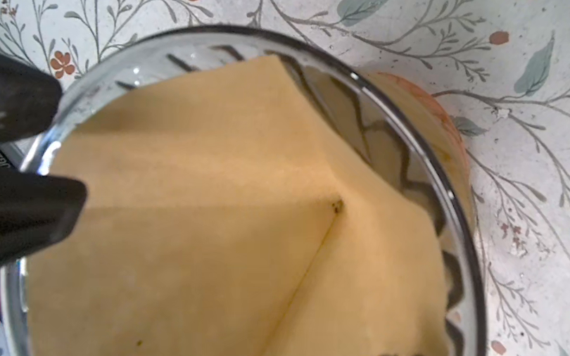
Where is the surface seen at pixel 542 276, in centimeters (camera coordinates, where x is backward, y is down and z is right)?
(-22.2, 4.8, 12.9)

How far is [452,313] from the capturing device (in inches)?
3.51

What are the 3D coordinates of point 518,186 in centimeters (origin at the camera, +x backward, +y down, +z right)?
(-21.9, 0.5, 11.6)

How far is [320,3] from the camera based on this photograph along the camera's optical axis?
0.247 metres

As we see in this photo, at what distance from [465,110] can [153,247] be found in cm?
15.6

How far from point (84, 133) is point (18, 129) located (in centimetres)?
1.1

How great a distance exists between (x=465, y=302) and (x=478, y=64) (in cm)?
16.2

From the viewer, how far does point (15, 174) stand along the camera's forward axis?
8.9 cm

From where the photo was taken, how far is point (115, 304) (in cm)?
13.4

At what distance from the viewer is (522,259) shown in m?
0.225

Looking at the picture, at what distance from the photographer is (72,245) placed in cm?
13.0

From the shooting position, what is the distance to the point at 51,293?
12.8 centimetres

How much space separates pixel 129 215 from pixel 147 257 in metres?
0.011

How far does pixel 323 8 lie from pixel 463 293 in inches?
7.53

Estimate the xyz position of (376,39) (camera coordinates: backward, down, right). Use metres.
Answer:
(-0.237, -0.067, 0.047)

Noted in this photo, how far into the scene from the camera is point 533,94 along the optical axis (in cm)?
20.8

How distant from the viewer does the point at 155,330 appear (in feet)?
0.450

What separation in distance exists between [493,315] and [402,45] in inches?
5.49
